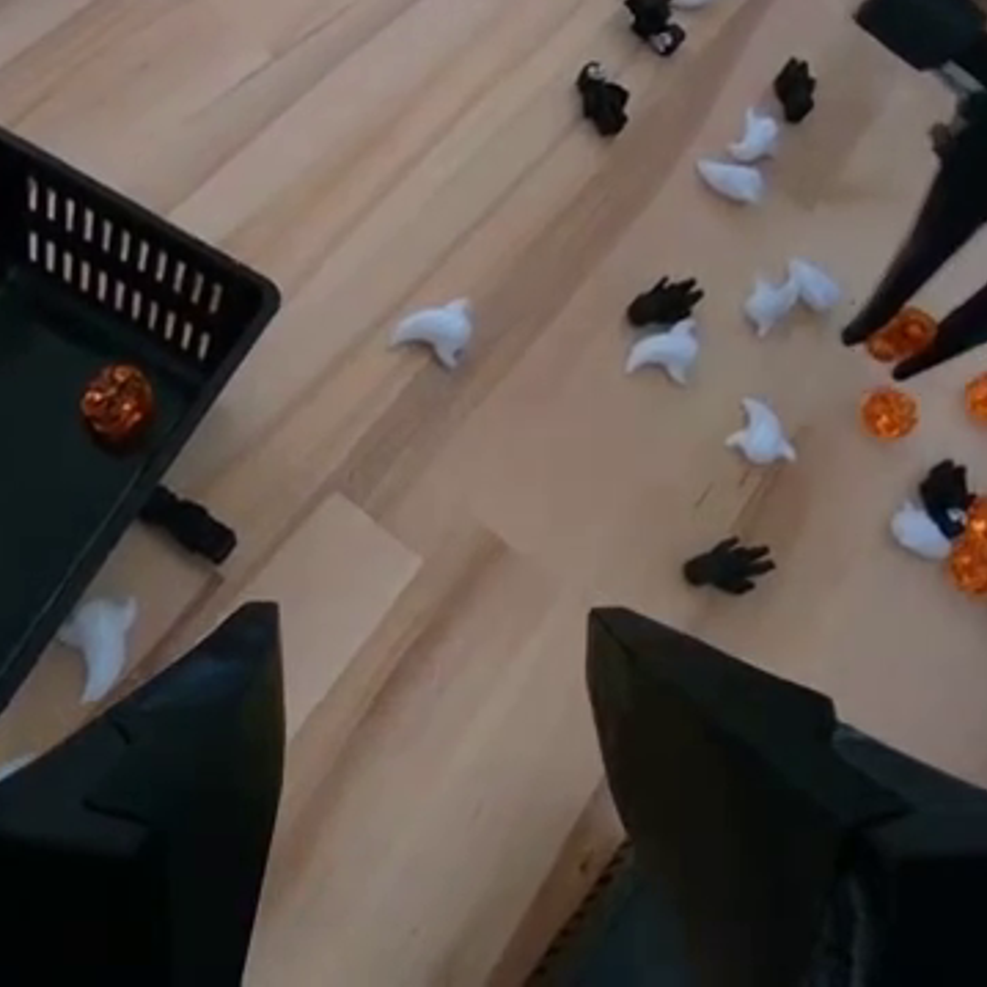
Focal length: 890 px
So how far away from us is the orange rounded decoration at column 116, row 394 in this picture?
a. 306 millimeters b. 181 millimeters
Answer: a
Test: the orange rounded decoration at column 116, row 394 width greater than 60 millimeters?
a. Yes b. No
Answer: b
